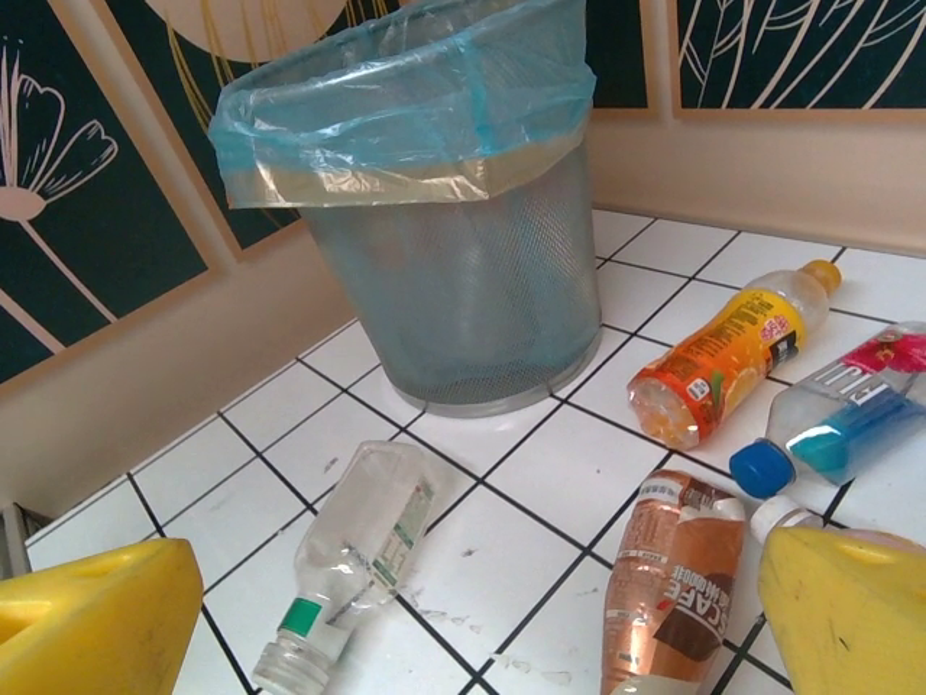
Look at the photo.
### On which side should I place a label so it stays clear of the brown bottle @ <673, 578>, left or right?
Left.

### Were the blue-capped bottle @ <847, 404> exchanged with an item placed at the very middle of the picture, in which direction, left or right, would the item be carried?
Right.

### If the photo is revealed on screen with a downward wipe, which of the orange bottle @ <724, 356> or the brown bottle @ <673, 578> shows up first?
The orange bottle.

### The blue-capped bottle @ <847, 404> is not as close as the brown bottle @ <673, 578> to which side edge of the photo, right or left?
Left.

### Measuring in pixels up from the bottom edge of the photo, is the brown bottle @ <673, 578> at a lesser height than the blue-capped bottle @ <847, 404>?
Yes.

